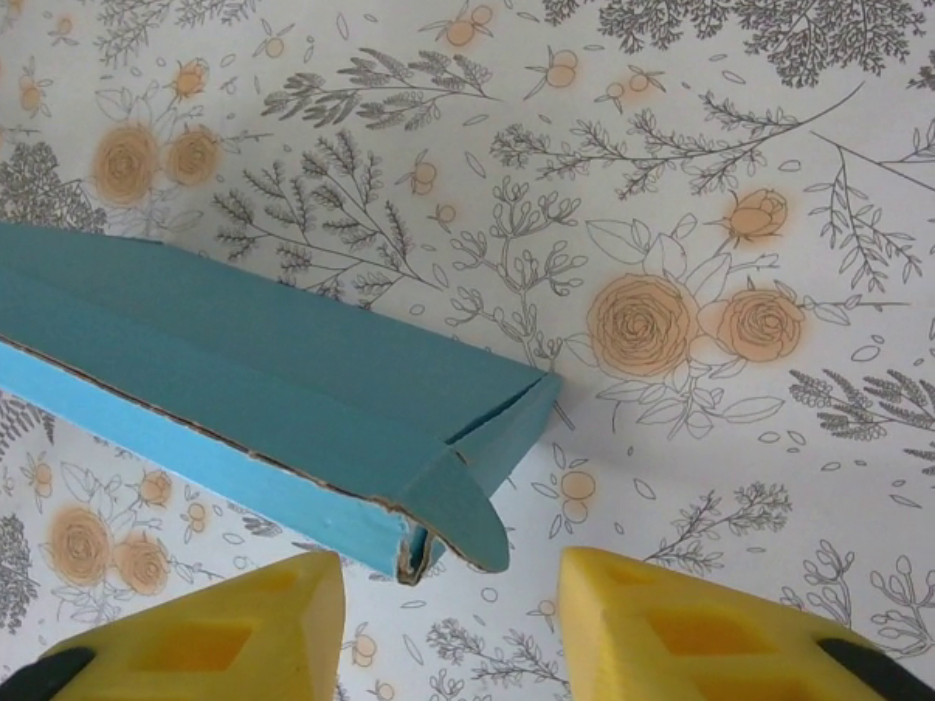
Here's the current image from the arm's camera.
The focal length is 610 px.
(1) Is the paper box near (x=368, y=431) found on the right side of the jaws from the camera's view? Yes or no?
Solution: no
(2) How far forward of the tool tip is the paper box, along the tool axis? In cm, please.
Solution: Roughly 2.4 centimetres ahead of the tips.
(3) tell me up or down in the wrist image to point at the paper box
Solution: Shift up.
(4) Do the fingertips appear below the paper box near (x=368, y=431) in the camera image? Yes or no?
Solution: Yes.
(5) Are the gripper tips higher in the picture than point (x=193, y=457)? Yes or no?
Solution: No.
